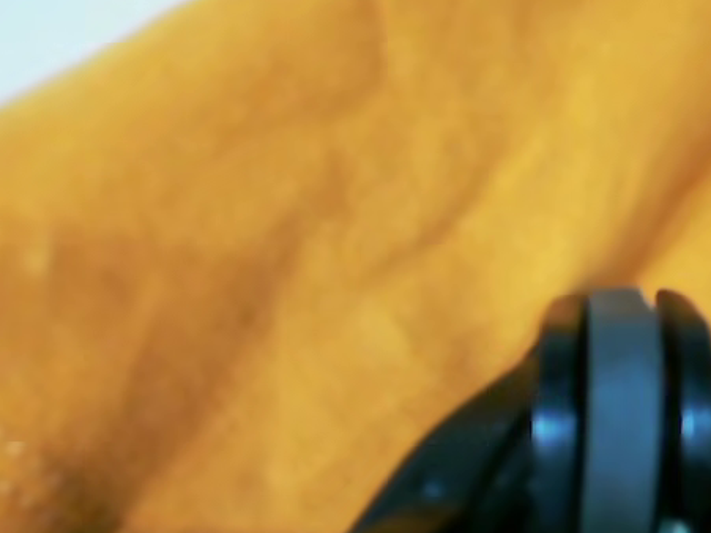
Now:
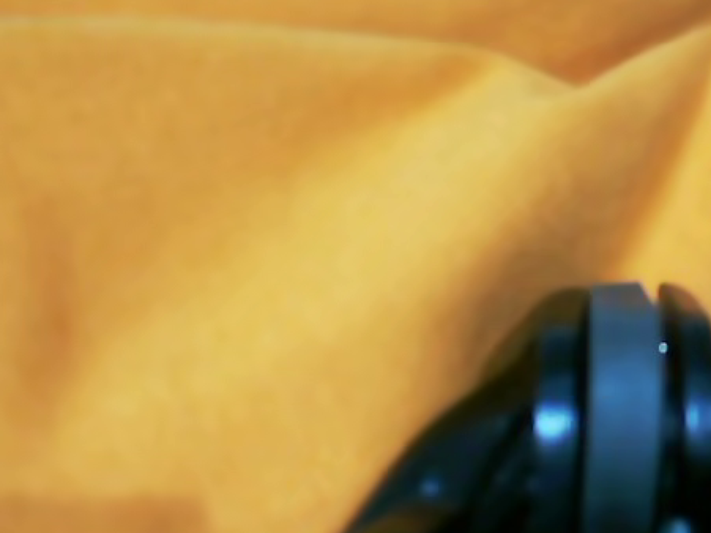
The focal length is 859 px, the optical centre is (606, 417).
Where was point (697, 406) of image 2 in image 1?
on the gripper
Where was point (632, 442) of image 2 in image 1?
moved
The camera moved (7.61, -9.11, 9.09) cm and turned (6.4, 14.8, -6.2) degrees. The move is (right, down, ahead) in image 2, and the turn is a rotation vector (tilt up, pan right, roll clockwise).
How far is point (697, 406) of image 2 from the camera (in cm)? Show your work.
Match in image 1: it moves with the camera, so can't triangulate
Depth by eye: about 9.4 cm
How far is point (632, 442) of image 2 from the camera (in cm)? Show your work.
Match in image 1: it moved, so can't triangulate
Depth by eye: about 9.3 cm
